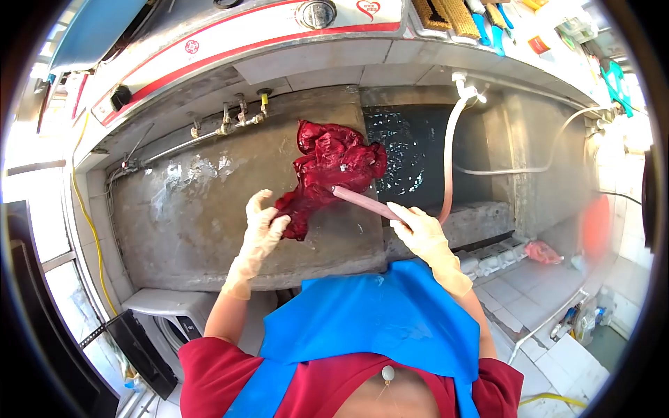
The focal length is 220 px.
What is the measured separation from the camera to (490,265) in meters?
1.163

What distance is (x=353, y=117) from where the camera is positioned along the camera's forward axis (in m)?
0.602

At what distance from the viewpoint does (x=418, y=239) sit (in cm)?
37.7

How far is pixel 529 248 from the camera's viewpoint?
1.120 metres

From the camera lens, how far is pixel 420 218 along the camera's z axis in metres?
0.376

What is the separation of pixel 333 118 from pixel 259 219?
0.372m

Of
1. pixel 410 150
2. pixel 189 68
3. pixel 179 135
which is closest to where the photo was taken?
pixel 189 68

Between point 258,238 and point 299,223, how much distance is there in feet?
0.361

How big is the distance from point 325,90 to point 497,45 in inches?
19.39

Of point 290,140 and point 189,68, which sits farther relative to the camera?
point 290,140

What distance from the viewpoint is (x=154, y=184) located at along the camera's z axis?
0.618 metres

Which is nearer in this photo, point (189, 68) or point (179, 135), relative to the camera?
point (189, 68)

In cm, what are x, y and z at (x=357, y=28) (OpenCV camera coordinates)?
(4.0, -27.0, 25.7)

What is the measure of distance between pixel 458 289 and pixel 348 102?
55.8 centimetres

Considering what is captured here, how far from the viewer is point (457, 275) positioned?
337 millimetres

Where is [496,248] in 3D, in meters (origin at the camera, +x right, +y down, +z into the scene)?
(1.298, 0.382, 1.301)

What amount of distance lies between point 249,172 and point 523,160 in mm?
1029

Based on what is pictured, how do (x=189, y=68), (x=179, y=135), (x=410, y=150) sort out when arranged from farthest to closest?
(x=410, y=150) → (x=179, y=135) → (x=189, y=68)

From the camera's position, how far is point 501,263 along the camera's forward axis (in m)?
1.152

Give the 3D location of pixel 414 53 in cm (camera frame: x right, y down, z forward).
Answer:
(17.4, -31.0, 35.2)

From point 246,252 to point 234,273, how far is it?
0.175 feet

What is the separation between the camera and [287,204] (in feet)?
1.459

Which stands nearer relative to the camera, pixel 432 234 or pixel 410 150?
pixel 432 234
